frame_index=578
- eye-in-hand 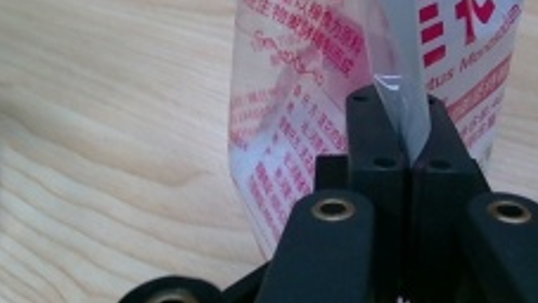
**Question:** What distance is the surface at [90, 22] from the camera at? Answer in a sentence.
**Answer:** Its depth is about 12.6 inches.

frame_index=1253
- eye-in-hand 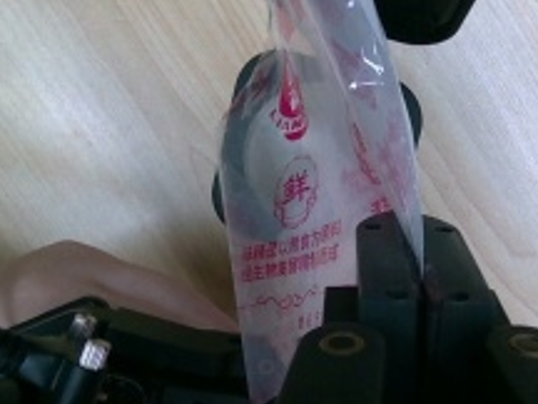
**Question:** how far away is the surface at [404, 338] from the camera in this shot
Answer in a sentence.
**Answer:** I'd estimate 3.2 inches.

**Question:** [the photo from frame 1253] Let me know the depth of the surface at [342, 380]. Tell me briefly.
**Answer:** Around 2.6 inches.

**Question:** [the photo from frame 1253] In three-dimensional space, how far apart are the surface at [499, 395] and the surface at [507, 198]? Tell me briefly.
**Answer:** 9.4 inches

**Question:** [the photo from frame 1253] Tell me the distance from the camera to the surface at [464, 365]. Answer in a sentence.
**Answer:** Its depth is about 3.1 inches.

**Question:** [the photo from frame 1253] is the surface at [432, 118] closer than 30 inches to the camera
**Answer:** Yes.

